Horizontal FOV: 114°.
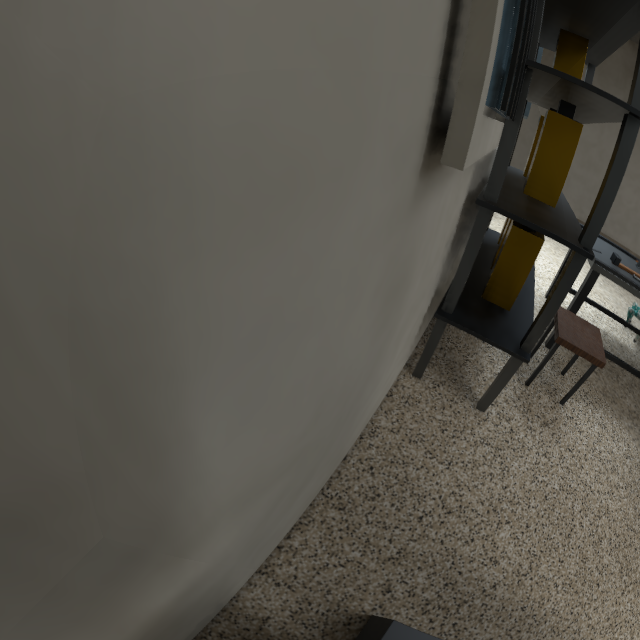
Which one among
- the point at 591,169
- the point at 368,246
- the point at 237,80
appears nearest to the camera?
the point at 237,80

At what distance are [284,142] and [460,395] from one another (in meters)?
1.900

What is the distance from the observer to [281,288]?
27.9cm

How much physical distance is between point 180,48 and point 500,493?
1866mm

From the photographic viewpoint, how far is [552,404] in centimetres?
174.6

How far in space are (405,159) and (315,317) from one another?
0.254 metres

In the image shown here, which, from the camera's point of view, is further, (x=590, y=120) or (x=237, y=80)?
(x=590, y=120)

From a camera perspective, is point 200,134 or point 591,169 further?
point 591,169

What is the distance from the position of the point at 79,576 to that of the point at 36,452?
0.585 feet

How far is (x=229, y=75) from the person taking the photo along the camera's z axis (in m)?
0.129

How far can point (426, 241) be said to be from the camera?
781 millimetres

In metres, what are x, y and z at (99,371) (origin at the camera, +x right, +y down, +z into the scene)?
(-0.121, 0.028, 0.146)

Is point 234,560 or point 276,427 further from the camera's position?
point 234,560

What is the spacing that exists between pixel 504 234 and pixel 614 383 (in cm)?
179.6

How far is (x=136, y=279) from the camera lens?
14.7cm

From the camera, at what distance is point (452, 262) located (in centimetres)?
186.2

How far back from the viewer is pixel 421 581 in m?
0.998

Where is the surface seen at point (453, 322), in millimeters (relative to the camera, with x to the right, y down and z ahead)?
(645, 12, 1460)

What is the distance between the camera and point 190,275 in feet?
0.591

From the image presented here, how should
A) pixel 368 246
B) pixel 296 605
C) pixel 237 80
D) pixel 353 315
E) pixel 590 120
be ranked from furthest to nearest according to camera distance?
pixel 590 120 > pixel 296 605 > pixel 353 315 > pixel 368 246 > pixel 237 80

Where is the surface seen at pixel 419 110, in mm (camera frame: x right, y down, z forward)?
(137, -288, 361)

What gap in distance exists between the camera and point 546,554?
3.342 ft

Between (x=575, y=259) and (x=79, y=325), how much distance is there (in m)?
1.468
